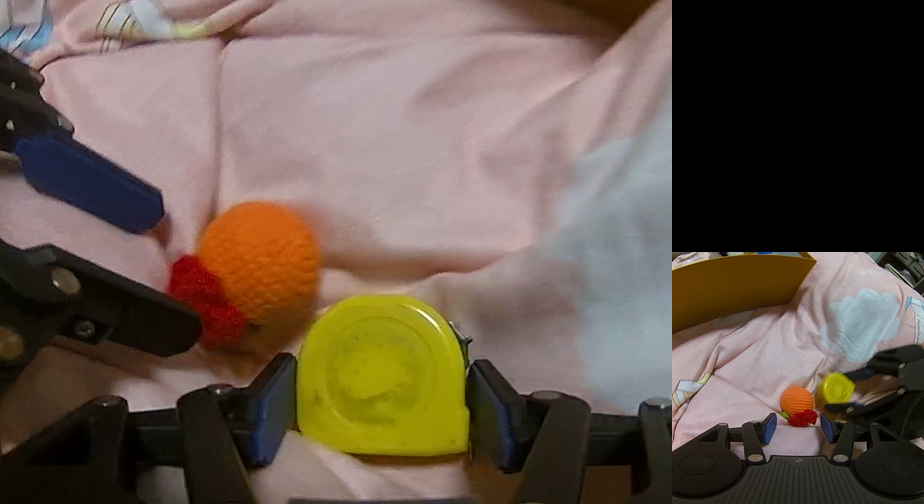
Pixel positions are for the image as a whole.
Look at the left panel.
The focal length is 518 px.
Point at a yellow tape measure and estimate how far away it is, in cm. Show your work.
Position in the image: (384, 379)
Edge pixels: (383, 294), (383, 456)
Size in pixels = 456 - 294 = 162 px
True size: about 4.5 cm
Depth = focal length * true size / size in pixels = 518 * 4.5 / 162 = 14.4 cm
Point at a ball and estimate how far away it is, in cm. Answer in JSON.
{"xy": [263, 258], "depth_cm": 16.7}
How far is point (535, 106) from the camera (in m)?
0.20
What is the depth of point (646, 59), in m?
0.16
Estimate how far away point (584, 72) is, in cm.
20.5
